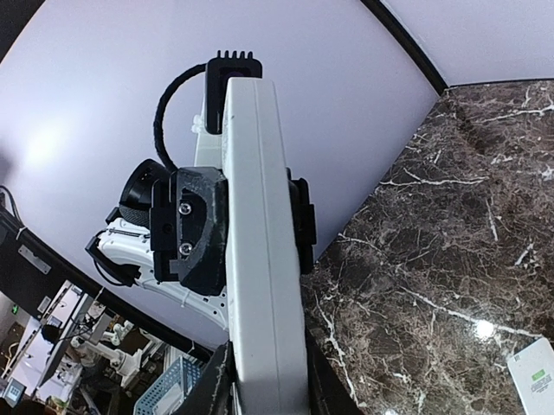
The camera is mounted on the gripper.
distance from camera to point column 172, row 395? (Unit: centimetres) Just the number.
67.5
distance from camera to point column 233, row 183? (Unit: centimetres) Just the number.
9.5
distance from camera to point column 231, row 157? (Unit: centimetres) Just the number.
10.0
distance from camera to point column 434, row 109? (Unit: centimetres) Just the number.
67.0
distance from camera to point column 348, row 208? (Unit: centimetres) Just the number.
73.3
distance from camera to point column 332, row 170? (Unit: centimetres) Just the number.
70.3
